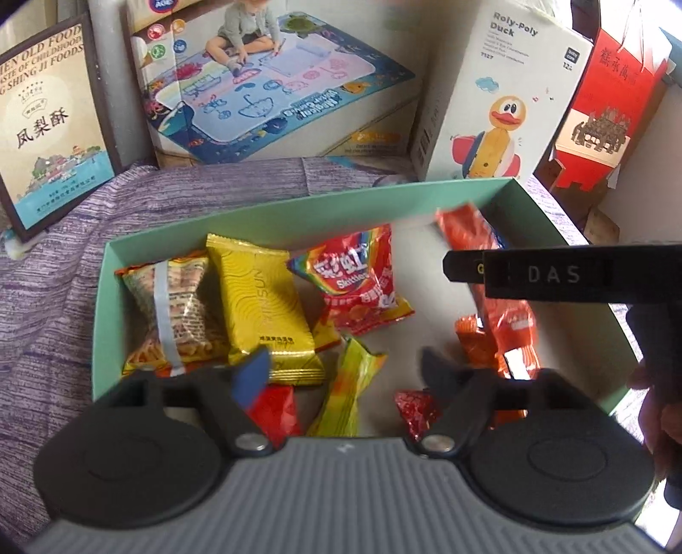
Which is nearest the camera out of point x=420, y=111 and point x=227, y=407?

point x=227, y=407

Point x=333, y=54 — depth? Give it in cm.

26

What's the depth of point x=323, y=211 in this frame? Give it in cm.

24

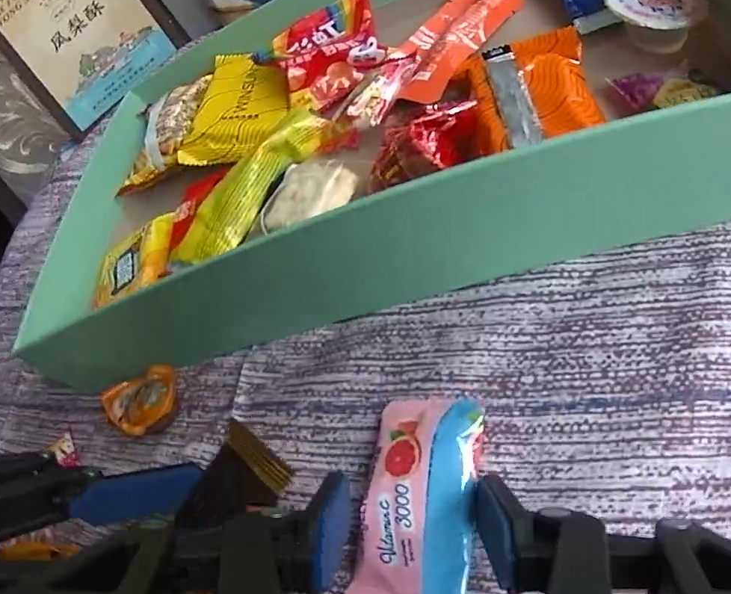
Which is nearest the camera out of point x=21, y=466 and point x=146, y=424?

point x=21, y=466

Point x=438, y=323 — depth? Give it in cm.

20

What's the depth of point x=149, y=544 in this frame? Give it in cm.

8

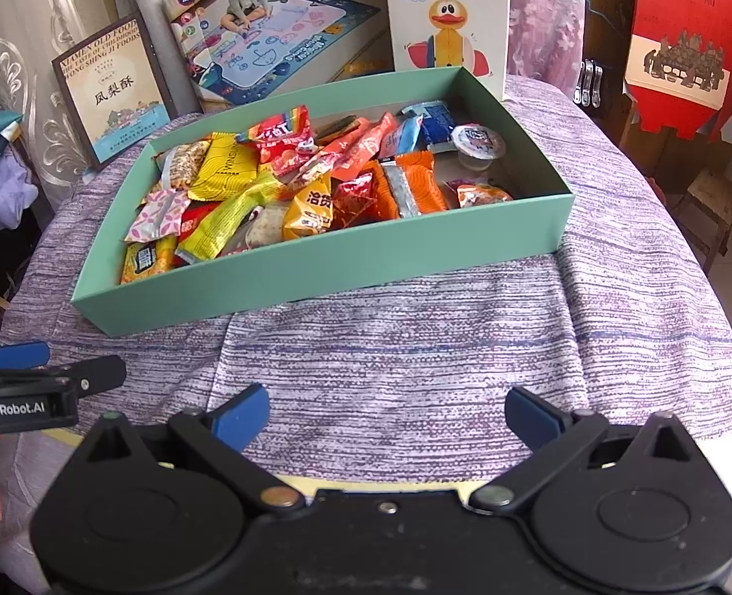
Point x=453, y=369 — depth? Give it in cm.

21

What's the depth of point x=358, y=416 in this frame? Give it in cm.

20

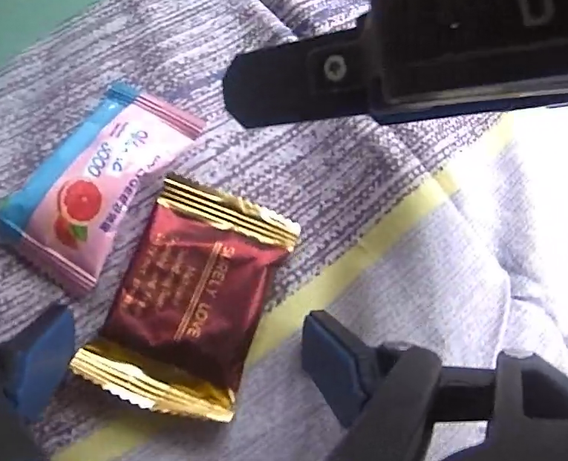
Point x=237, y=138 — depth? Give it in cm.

20

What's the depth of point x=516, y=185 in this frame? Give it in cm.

22

